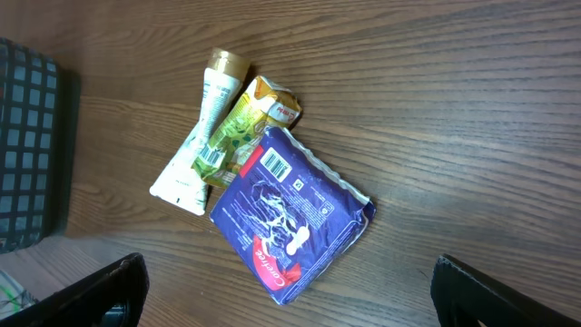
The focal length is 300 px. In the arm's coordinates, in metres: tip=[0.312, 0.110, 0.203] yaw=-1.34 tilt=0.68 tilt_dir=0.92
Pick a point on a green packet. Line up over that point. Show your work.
Green packet: at (267, 107)
Where the gripper would land: (389, 213)
Gap right in the picture ~ -0.109 m
Gap up in the picture ~ 0.106 m
Picture right, in the arm's axes = (cos(yaw), sin(yaw)) = (cos(-1.34), sin(-1.34)) = (0.229, -0.973)
Picture up, in the arm's axes = (-sin(yaw), cos(yaw)) = (0.973, 0.229)
Move = gap right * picture right + gap up * picture up = -0.109 * (0.229, -0.973) + 0.106 * (0.973, 0.229) = (0.078, 0.130) m
Target = tip + move = (0.312, 0.110) + (0.078, 0.130) = (0.390, 0.240) m
Distance to move = sqrt(0.078**2 + 0.130**2) = 0.152 m
Lined up before moving (within 0.02 m)? 0.152 >= 0.02, so no
